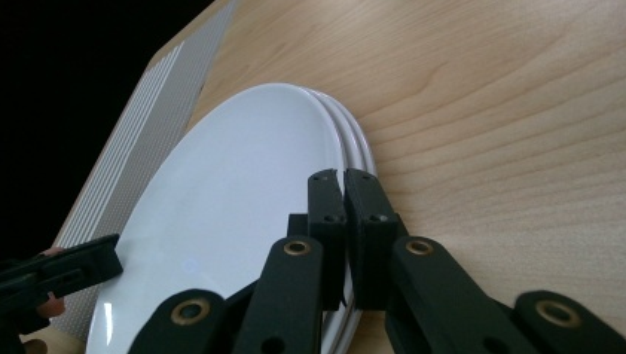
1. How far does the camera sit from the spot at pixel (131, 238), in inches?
The camera is 9.1 in from the spot at pixel (131, 238).
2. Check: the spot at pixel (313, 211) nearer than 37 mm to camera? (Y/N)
N
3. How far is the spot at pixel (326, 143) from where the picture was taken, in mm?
Approximately 137 mm.
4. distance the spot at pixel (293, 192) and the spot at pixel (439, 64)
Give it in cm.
Around 9.6 cm, point to point.
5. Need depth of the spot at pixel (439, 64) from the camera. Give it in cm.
15.6 cm or so.
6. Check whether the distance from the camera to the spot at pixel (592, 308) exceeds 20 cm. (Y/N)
N
